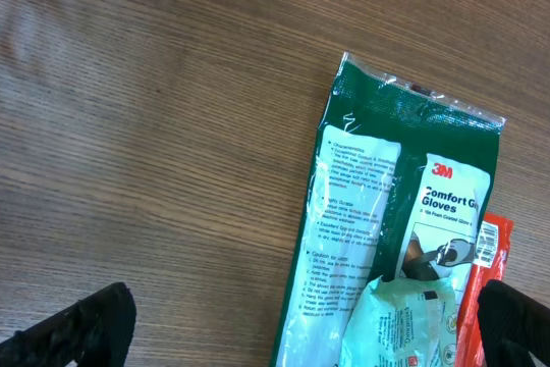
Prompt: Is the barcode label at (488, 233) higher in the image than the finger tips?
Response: Yes.

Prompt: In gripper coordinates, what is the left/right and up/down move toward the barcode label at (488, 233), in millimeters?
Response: Go 130 millimeters to the right and 65 millimeters down.

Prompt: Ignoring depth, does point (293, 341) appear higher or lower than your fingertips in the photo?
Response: Point (293, 341) is lower in the photo.

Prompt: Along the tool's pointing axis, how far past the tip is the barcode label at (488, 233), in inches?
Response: Still 5.0 inches.

